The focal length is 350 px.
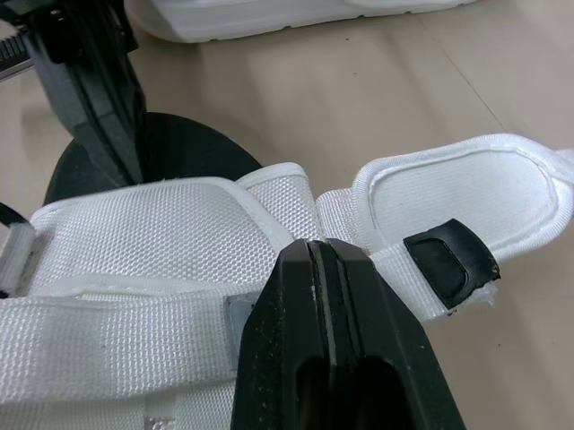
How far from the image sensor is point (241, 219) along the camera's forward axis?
0.118m

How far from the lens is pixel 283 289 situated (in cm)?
6.9

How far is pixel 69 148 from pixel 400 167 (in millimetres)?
132

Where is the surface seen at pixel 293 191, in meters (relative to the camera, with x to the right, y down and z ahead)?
(0.002, -0.009, 0.128)

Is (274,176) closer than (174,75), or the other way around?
(274,176)

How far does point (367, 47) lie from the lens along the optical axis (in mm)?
227

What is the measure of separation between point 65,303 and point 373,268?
0.071 m

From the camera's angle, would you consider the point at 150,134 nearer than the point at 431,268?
No

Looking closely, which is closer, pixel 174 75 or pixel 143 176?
pixel 143 176

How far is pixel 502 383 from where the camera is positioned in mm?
146

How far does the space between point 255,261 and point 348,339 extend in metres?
0.051

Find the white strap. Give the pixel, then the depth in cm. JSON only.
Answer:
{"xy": [394, 259], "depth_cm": 10.0}

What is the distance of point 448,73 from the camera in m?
0.226

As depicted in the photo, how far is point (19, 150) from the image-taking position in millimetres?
173

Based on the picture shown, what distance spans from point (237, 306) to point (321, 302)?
0.108 ft

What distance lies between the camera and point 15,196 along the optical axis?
0.530ft

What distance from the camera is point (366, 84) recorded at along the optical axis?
0.698ft

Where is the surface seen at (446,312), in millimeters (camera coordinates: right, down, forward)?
(43, 26, 94)
